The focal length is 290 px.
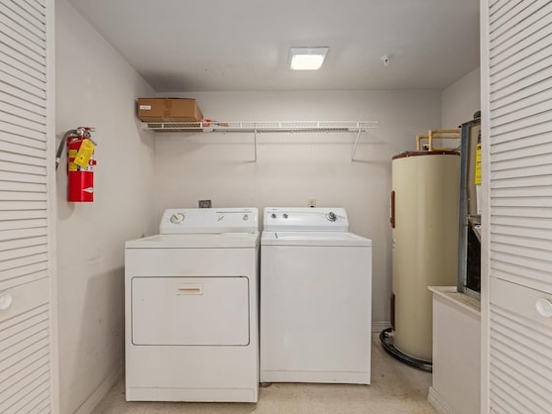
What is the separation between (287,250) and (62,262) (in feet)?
4.18

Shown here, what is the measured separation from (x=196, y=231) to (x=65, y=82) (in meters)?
1.34

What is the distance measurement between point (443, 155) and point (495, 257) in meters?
1.40

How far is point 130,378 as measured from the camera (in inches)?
67.2

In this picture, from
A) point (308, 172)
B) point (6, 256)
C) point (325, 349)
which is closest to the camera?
point (6, 256)

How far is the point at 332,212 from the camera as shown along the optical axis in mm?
2570

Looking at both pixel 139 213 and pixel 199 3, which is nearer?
pixel 199 3

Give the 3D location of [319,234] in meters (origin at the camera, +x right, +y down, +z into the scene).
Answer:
(0.35, 0.22, 2.40)

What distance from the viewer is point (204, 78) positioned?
250 cm

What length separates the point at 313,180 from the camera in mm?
2847

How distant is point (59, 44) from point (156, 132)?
4.34ft

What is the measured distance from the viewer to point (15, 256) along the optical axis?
34.4 inches

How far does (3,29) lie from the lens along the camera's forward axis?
83cm

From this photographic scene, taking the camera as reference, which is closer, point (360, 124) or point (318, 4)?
point (318, 4)

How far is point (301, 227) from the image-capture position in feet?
8.24

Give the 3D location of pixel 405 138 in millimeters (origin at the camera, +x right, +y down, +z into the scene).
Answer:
(1249, -667, 2882)

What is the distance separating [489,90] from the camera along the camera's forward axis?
1.06 metres

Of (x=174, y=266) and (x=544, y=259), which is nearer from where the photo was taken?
(x=544, y=259)

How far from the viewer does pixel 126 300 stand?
5.59ft

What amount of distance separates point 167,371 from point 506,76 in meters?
2.12

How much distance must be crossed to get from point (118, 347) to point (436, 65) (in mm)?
3233

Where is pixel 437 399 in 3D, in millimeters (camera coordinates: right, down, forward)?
(947, 1136, 1759)

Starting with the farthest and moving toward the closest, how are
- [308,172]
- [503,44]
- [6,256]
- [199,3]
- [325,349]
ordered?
[308,172]
[325,349]
[199,3]
[503,44]
[6,256]
